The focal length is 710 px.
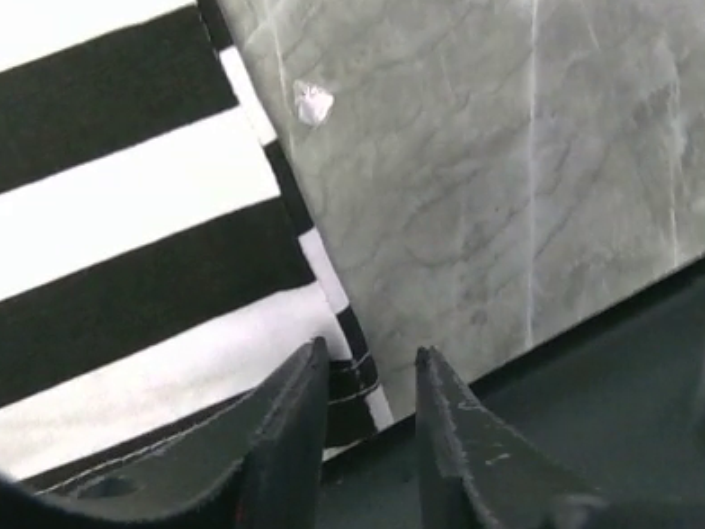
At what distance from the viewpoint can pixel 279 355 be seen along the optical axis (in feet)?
0.502

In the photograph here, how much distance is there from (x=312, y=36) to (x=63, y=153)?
5.1cm

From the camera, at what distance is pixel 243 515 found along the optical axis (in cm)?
7.7

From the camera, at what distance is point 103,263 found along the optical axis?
14.1 centimetres

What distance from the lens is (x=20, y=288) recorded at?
140mm

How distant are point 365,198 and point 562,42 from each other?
0.172 ft

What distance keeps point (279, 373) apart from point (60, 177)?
5.6 cm

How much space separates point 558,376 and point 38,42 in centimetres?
13.0

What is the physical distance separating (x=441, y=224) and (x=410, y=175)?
0.042 feet

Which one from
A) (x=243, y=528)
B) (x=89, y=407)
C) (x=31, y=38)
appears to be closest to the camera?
(x=243, y=528)

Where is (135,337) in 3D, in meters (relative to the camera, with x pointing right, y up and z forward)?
(-0.044, -0.015, 0.146)

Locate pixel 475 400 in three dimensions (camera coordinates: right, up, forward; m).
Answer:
(0.020, -0.021, 0.110)

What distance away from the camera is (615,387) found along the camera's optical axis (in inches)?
6.65

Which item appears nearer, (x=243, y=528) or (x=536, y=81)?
(x=243, y=528)

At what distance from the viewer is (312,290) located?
0.492ft

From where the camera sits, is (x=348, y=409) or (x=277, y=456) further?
(x=348, y=409)

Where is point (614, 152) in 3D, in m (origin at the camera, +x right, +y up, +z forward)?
(0.058, 0.025, 0.154)

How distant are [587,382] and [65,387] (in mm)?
117

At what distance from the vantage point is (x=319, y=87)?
13.9 centimetres

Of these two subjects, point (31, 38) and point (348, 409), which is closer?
point (31, 38)

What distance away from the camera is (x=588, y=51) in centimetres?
14.6

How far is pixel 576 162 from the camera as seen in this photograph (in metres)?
0.153

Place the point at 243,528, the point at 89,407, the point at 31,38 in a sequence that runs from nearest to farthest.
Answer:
the point at 243,528 → the point at 31,38 → the point at 89,407
